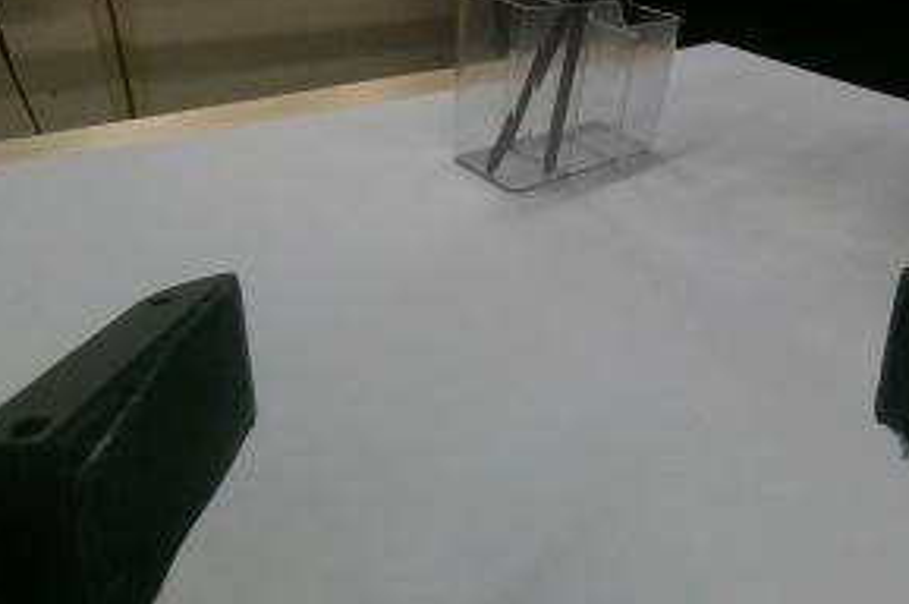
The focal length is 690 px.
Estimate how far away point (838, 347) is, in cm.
28.1
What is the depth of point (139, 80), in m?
1.376
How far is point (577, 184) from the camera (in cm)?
39.5
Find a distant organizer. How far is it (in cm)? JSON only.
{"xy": [618, 51], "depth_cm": 37.5}
